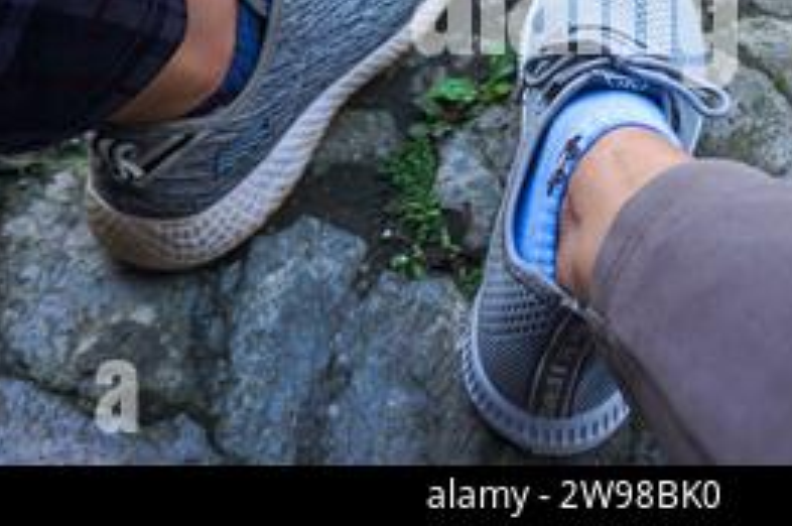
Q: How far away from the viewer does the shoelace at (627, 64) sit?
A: 83.1 cm
